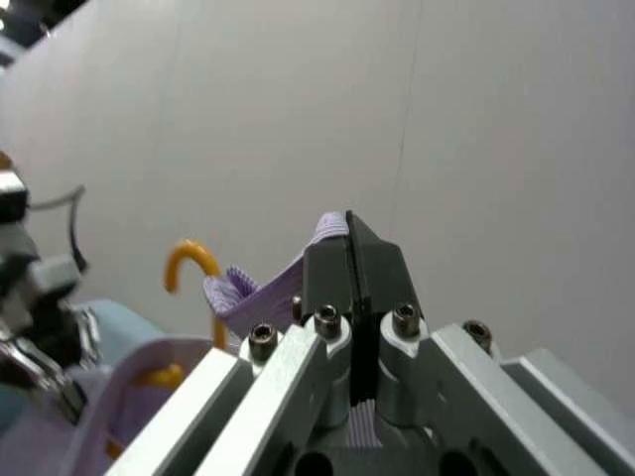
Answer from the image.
Operator: the depth at the surface at (617, 353), in m?
Robot: 0.431 m
Operator: Which is the far one, the surface at (593, 299) or the surface at (120, 51)?
Robot: the surface at (120, 51)
Operator: Depth comparison between the surface at (558, 301) and the surface at (250, 227): which is farther?
Robot: the surface at (250, 227)
Operator: Depth estimate for the surface at (575, 149), please. Measure in m.
Robot: 0.496 m
Operator: So how far away from us is the surface at (587, 129) in this picture, in m?
Robot: 0.491 m
